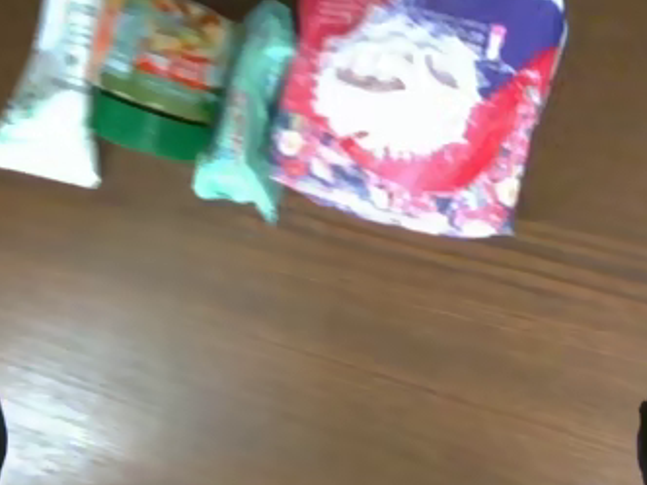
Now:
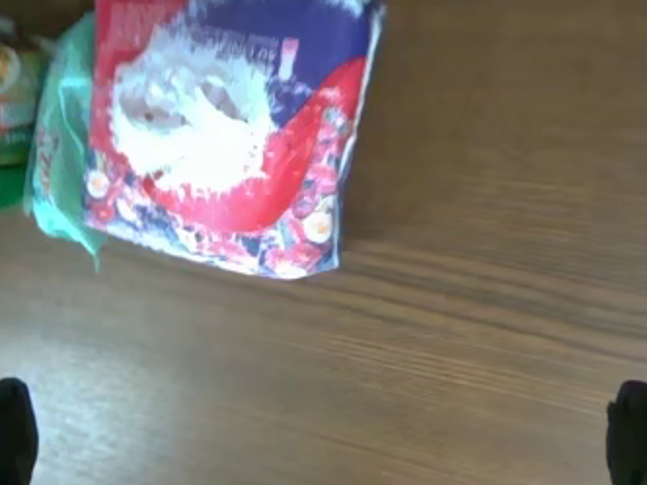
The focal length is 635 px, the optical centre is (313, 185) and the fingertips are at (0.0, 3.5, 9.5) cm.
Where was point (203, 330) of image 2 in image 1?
[350, 294]
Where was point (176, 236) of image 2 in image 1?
[367, 193]
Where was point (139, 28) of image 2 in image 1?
[350, 6]
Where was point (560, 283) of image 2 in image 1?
out of view
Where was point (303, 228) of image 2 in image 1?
[495, 191]
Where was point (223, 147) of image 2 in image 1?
[432, 112]
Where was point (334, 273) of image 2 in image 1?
[493, 245]
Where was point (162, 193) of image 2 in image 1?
[362, 152]
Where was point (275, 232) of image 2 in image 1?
[468, 193]
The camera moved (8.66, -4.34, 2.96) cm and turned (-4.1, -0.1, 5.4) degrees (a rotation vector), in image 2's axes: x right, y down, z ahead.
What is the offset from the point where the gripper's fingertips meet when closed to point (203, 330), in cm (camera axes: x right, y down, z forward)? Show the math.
Match in image 1: (350, 294)
Lens distortion: small
Without the rotation = (350, 294) rotated by (4.1, 0.1, -5.4) degrees = (359, 244)
Parallax in x = 359 − 203 = 156 px
Pixels from centre = 359 − 313 = 46 px
Depth = (focal length × move right − pixels from centre × move ahead) / parallax = (635 × 8.66 − 46 × 2.96) / 156 = (5499.1 − 136.16) / 156 = 5362.94 / 156 = 34.4 cm
Right of the camera = (x − centre x) × depth / focal length = (203 − 313) × 34.4 / 635 = -6.0 cm
Down from the camera = (y − centre y) × depth / focal length = (330 − 185) × 34.4 / 635 = 7.9 cm
From the fingertips = (right, down, depth) − fingertips = (-6.0, 7.9, 34.4) − (0.0, 3.5, 9.5) = (-6.0, 4.4, 24.9) cm
Between the fingers? no
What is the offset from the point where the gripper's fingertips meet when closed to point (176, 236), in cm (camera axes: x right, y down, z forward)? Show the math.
Match in image 1: (367, 193)
Lens distortion: small
Without the rotation = (367, 193) rotated by (4.1, 0.1, -5.4) degrees = (367, 142)
Parallax in x = 367 − 176 = 191 px
Pixels from centre = 367 − 313 = 54 px
Depth = (focal length × move right − pixels from centre × move ahead) / parallax = (635 × 8.66 − 54 × 2.96) / 191 = (5499.1 − 159.84) / 191 = 5339.26 / 191 = 28.0 cm
Right of the camera = (x − centre x) × depth / focal length = (176 − 313) × 28.0 / 635 = -6.0 cm
Down from the camera = (y − centre y) × depth / focal length = (236 − 185) × 28.0 / 635 = 2.2 cm
From the fingertips = (right, down, depth) − fingertips = (-6.0, 2.2, 28.0) − (0.0, 3.5, 9.5) = (-6.0, -1.3, 18.5) cm
Between the fingers? no
